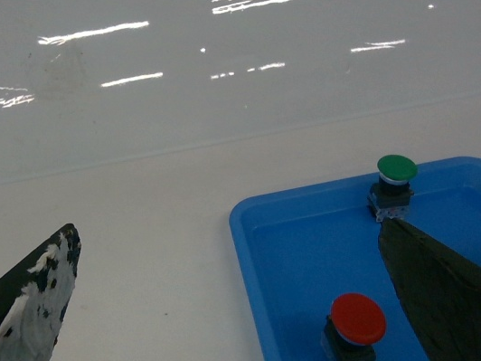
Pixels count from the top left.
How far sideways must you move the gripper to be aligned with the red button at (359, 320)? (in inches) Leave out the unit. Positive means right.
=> +4.3
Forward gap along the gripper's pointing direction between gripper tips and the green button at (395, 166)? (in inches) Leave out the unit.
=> 9.9
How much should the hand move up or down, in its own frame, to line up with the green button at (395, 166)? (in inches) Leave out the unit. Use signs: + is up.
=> -5.6
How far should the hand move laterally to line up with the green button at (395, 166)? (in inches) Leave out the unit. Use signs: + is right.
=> +8.0
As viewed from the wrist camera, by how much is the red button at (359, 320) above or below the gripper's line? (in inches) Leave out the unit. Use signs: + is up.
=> -6.8
